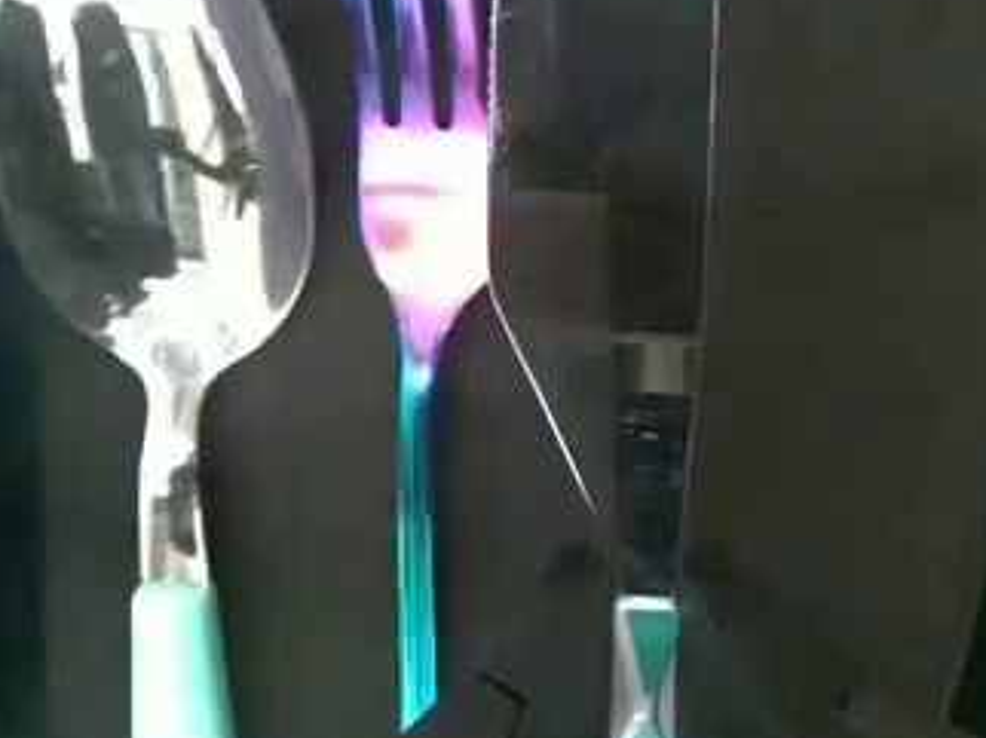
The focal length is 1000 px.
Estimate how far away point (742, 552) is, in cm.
11.8
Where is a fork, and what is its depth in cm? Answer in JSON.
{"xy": [424, 154], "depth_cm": 11.5}
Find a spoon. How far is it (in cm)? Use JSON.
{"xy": [151, 145], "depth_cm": 11.7}
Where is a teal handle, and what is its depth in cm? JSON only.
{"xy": [179, 675], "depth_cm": 13.3}
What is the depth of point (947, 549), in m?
0.112
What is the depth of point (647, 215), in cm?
11.2
